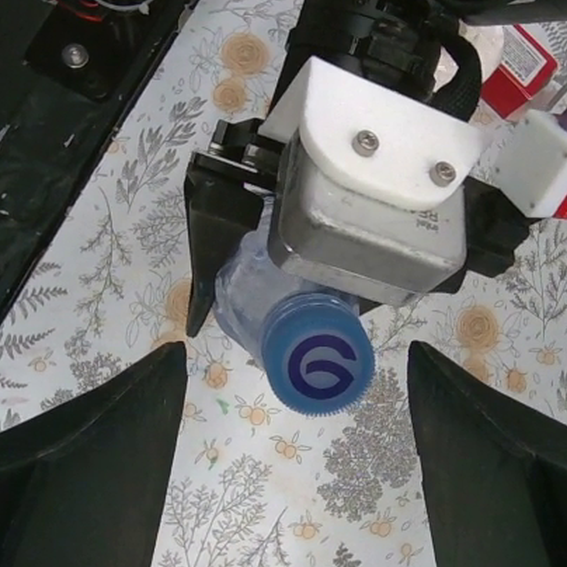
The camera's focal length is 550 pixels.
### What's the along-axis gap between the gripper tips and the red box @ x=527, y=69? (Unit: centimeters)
About 36.4 centimeters.

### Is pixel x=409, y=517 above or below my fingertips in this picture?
Pixel x=409, y=517 appears below the fingertips in the picture.

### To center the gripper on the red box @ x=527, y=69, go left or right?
Right, judging by the image.

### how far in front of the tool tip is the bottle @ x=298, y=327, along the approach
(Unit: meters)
Looks like 0.007 meters.

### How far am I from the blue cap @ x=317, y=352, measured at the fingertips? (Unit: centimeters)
It's 0.7 centimeters.

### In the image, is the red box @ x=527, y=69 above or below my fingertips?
In the image, the red box @ x=527, y=69 is above the fingertips.

